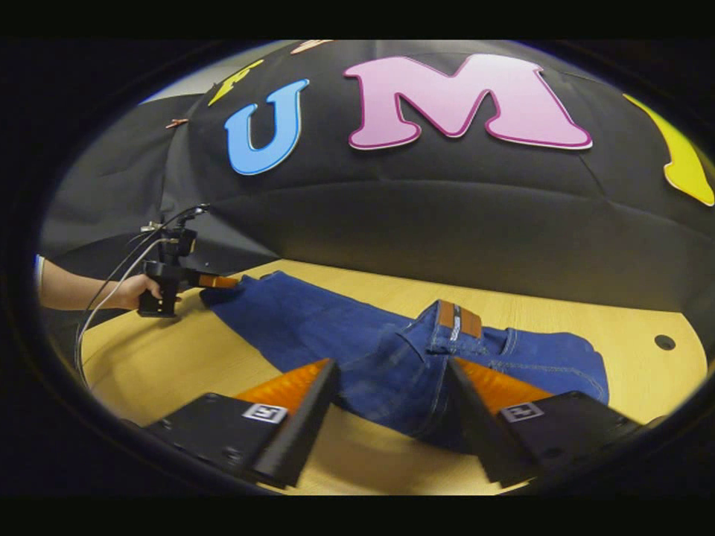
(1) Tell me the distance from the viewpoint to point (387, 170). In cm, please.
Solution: 36.6 cm
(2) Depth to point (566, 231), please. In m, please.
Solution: 0.247 m
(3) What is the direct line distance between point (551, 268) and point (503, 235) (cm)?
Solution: 11.0 cm
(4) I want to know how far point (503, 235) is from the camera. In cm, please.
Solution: 31.7 cm
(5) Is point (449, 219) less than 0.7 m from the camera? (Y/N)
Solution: Y
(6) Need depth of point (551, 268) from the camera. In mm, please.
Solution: 293 mm
